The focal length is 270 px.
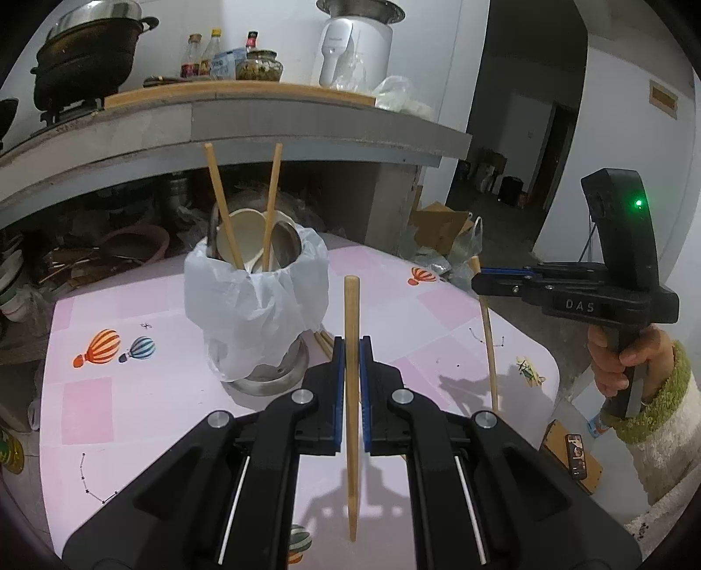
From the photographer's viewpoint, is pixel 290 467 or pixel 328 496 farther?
pixel 328 496

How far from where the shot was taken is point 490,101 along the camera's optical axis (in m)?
3.573

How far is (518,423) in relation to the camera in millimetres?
281

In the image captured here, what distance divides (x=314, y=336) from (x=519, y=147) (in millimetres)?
5004

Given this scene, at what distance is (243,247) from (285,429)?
22.0cm

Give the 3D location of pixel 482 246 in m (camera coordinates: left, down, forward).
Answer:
(-1.143, -0.285, 2.166)

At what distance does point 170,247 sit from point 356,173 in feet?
1.590

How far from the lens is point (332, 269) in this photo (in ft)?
1.664

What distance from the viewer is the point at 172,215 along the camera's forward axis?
646mm

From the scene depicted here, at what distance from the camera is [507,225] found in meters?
2.914

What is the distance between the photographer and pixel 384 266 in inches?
21.61

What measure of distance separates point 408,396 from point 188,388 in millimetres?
293

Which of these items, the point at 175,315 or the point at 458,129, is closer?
the point at 175,315

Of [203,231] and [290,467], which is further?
[203,231]

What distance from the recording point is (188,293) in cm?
19.0

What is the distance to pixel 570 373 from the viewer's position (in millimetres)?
1046

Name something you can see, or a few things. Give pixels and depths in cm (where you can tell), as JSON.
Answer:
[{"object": "pink table", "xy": [153, 386], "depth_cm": 24.2}, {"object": "white plastic bag", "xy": [256, 302], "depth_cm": 18.8}, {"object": "metal utensil holder", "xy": [262, 368]}, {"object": "wooden chopstick", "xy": [350, 394]}]

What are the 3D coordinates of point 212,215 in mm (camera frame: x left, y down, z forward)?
(116, -52, 198)
